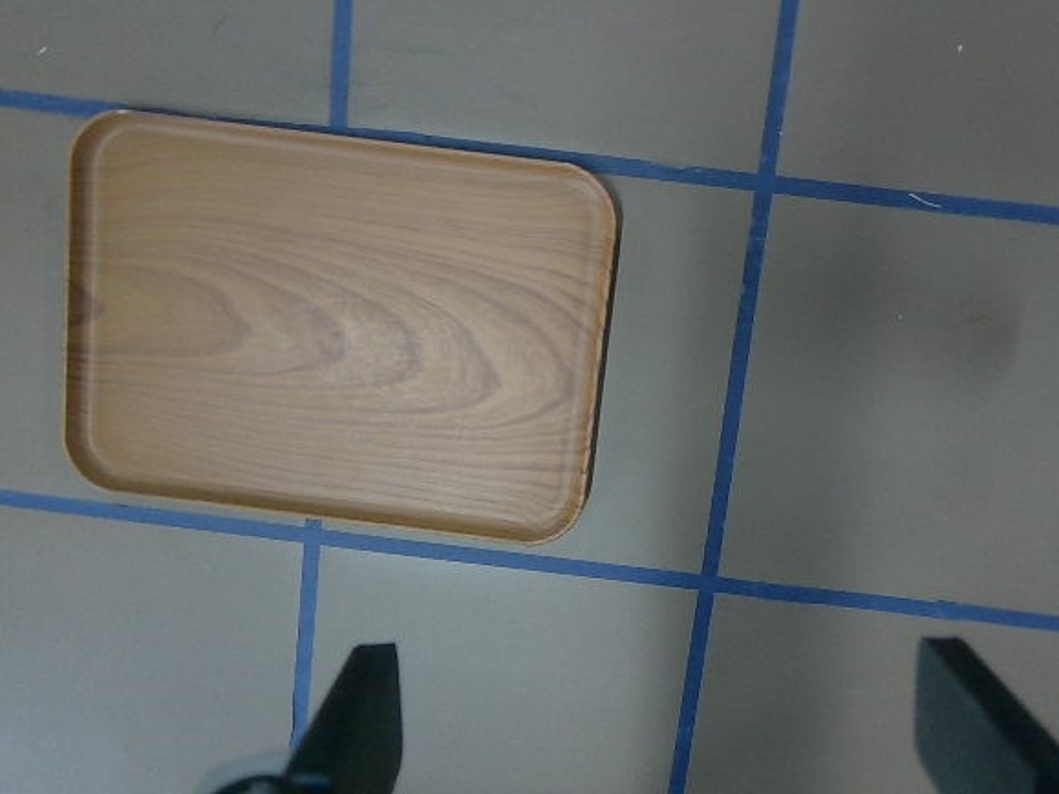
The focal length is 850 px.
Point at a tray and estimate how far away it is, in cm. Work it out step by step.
Location: (328, 326)
Endpoints: (69, 294), (599, 359)
Span in pixels = √((599 − 69)² + (359 − 294)²) = 534 px
Real span ≈ 31.4 cm
Depth = focal length × real span ÷ span in pixels = 850 × 31.4 ÷ 534 = 50.0 cm
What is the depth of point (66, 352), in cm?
50.4
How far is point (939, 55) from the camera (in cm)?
47.1
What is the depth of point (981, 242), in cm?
48.6
